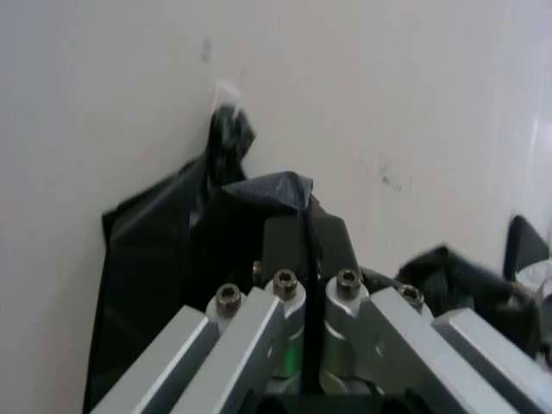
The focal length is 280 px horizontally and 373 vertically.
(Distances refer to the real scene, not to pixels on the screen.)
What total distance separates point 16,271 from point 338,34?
0.650 metres

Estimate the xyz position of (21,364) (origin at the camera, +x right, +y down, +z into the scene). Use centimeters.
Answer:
(-29.8, 13.6, 32.6)

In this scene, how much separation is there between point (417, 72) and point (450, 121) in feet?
0.998

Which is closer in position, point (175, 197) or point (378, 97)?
point (175, 197)

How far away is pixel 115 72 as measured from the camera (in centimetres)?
36.5

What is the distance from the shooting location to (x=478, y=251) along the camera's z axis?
4.613 feet

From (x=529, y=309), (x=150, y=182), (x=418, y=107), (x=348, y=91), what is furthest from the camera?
(x=418, y=107)

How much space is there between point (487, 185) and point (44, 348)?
1.780 metres

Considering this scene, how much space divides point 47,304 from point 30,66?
20.8 centimetres

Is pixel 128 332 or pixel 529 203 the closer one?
pixel 128 332

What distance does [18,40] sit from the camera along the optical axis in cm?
30.5

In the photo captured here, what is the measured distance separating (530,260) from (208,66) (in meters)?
2.174

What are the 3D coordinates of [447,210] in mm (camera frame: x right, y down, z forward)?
(688, 1, 1117)

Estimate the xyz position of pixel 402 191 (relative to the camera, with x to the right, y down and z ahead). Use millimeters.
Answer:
(398, -44, 876)

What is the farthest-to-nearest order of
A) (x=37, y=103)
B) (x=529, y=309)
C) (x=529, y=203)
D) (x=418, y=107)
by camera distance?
(x=529, y=203)
(x=418, y=107)
(x=37, y=103)
(x=529, y=309)

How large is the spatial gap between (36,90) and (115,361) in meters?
0.260

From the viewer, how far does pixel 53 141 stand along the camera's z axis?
1.081 ft

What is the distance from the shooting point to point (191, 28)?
425mm

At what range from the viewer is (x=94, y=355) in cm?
34.4

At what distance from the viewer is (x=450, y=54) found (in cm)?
102.9

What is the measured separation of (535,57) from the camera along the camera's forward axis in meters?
1.432

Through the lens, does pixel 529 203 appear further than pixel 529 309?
Yes

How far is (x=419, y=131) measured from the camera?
0.922 metres
